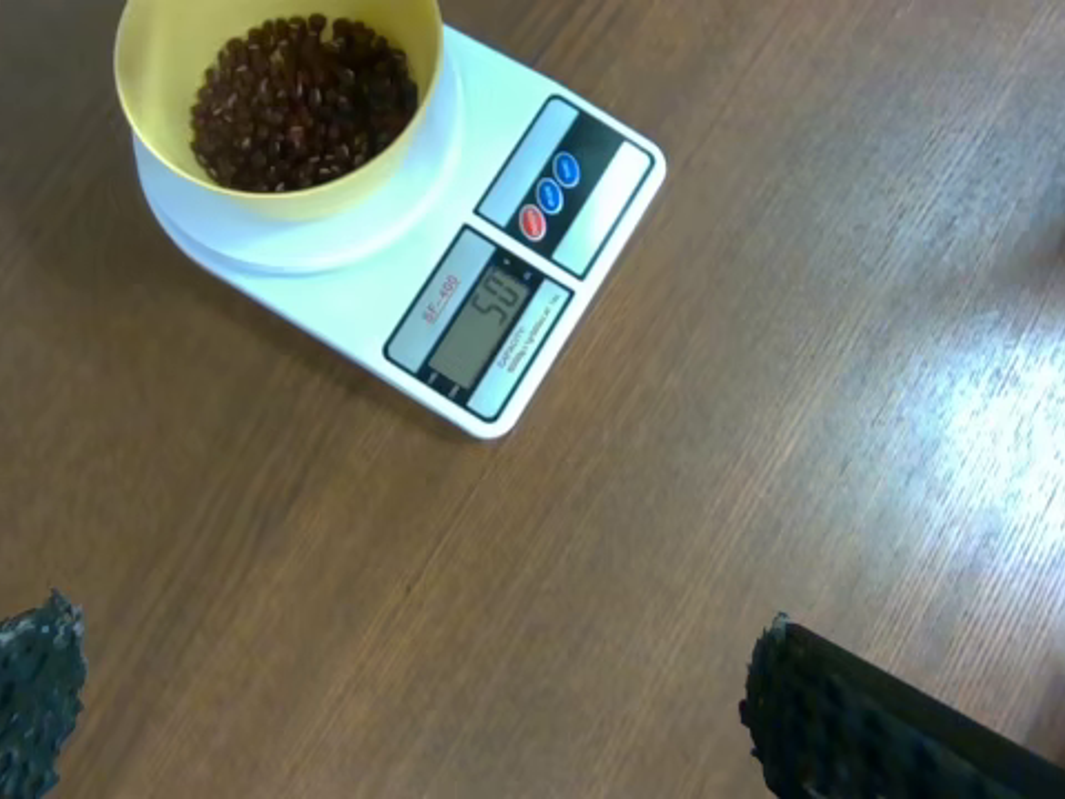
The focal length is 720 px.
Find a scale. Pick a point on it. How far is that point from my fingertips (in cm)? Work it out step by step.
Where the fingertips would meet: at (420, 656), depth: about 9.5 cm
Scale: at (438, 280), depth: about 30.4 cm
Forward = object depth - fingertip depth = 30.4 - 9.5 = 20.9 cm
Right of the fingertips: about 0.5 cm
Down from the fingertips: about -8.4 cm
Total distance = sqrt(forward^2 + right^2 + down^2) = sqrt(20.9^2 + 0.5^2 + (-8.4)^2) = 22.5 cm
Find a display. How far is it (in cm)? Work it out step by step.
Pixel: (498, 300)
Edges: (448, 376), (512, 277)
Apparent size = sqrt((512 - 448)^2 + (376 - 277)^2) = 118 px
Actual size: about 5.0 cm
Depth = focal length * actual size / apparent size = 720 * 5.0 / 118 = 30.5 cm
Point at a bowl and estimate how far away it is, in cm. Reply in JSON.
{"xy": [176, 32], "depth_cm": 28.2}
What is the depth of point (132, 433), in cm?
31.9
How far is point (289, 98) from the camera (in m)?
0.297
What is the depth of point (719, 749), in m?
0.282
